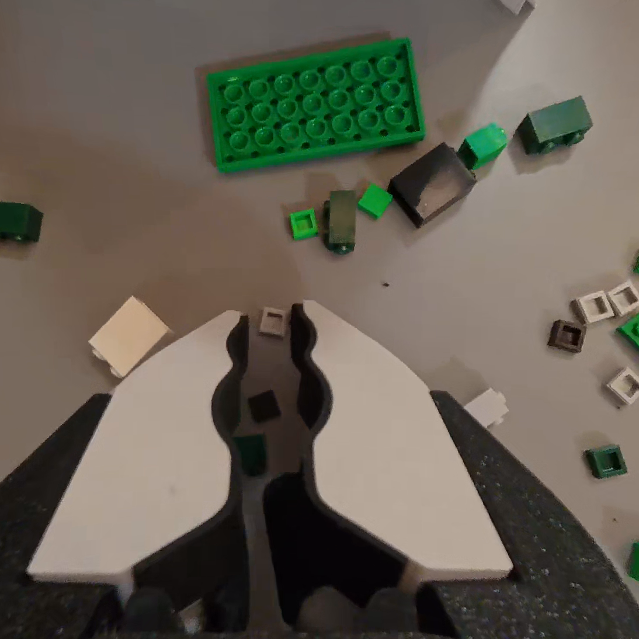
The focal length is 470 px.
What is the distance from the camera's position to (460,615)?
0.191ft

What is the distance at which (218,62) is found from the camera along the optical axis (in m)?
0.160

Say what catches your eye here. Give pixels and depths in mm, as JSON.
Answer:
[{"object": "small grey square tile", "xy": [273, 322], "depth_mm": 146}, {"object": "cream brick", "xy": [129, 335], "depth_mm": 137}, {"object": "table", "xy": [20, 31], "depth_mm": 162}, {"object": "green studded plate", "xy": [316, 104], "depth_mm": 154}]

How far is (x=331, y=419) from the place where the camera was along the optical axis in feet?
0.286

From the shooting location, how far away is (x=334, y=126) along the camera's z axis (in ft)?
0.500

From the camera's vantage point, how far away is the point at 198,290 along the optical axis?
0.484 ft

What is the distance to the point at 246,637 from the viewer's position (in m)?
0.050
